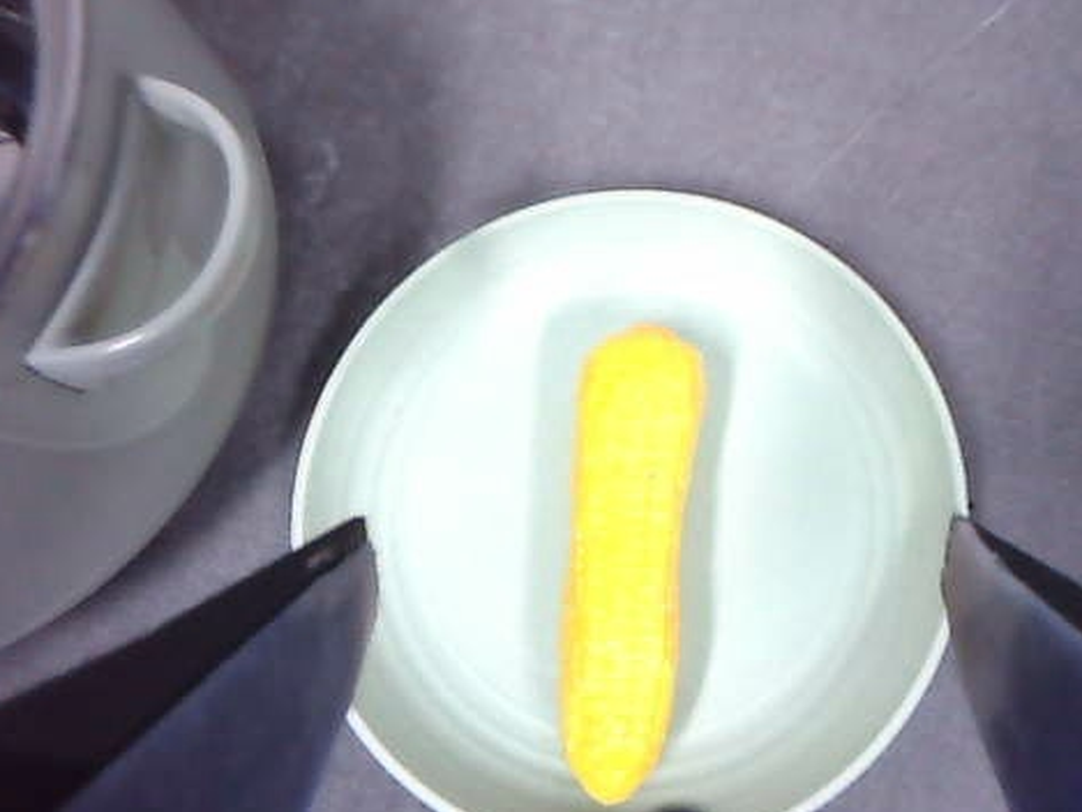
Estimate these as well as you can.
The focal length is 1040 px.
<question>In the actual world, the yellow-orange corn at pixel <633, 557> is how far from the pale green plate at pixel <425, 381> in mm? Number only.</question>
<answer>95</answer>
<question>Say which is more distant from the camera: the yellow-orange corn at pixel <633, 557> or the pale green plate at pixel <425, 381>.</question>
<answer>pale green plate</answer>
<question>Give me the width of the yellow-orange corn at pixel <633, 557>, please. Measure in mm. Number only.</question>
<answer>31</answer>
